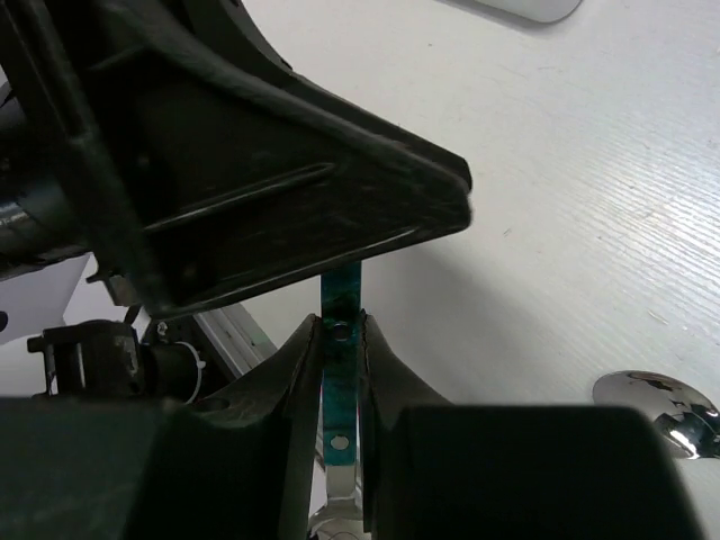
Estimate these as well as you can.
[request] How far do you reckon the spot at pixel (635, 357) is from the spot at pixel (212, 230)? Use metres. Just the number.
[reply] 0.249
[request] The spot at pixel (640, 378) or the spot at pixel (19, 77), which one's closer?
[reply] spot at pixel (19, 77)
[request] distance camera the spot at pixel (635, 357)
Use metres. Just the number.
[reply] 0.254
